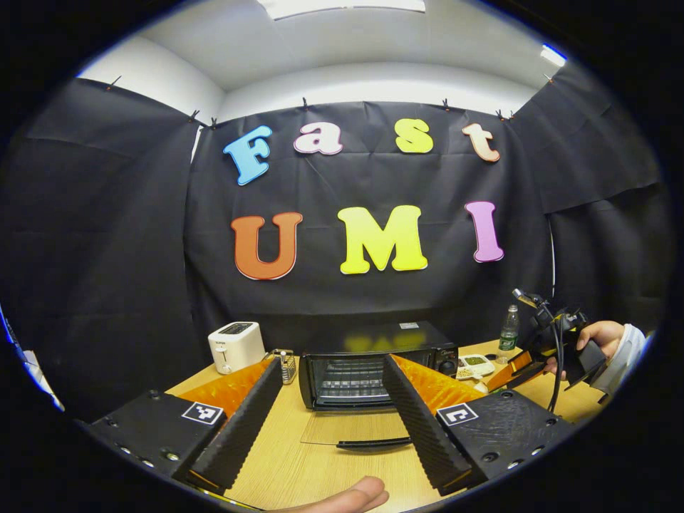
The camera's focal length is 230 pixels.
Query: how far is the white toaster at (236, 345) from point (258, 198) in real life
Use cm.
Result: It's about 70.6 cm.
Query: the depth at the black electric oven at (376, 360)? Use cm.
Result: About 40.7 cm.
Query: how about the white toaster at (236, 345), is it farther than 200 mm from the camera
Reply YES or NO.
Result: YES.
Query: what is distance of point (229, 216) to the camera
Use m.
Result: It's roughly 0.927 m from the lens.
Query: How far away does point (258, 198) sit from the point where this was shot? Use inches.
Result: It's roughly 37.1 in from the lens.
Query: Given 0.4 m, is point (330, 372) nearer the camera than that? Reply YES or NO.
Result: NO.
